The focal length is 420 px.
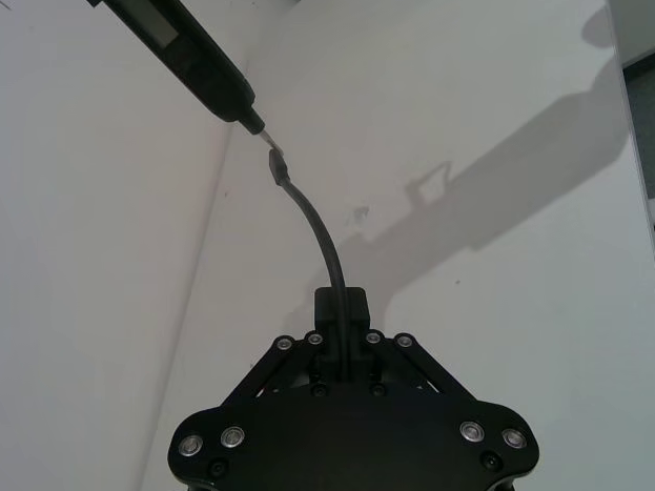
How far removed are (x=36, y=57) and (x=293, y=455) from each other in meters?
0.685

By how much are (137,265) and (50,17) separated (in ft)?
1.271

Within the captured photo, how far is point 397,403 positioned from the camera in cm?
11.7

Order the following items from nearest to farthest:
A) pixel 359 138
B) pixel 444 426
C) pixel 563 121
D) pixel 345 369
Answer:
1. pixel 444 426
2. pixel 345 369
3. pixel 563 121
4. pixel 359 138

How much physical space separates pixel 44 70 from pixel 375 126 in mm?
475

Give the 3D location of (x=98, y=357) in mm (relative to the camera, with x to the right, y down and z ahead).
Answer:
(-281, 138, 501)

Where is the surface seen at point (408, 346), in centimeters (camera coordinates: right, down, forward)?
(3.0, 3.7, 15.1)

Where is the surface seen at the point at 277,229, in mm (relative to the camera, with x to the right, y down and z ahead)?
(-60, -19, 490)

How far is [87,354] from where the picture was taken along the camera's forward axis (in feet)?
1.617

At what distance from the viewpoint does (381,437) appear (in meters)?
0.108

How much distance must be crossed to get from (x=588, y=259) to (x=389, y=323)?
0.141 meters

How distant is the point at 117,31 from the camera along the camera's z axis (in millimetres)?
681

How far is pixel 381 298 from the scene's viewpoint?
338mm

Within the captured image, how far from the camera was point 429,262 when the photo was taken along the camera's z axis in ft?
1.077

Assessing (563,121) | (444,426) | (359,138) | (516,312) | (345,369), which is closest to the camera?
(444,426)

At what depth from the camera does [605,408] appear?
215 millimetres

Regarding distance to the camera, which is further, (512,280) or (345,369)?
(512,280)

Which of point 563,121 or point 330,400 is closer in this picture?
point 330,400

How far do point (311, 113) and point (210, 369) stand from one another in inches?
14.00

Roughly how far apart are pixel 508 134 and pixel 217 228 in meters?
0.406

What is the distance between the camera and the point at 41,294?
477mm

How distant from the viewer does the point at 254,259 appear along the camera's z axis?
49.1 cm
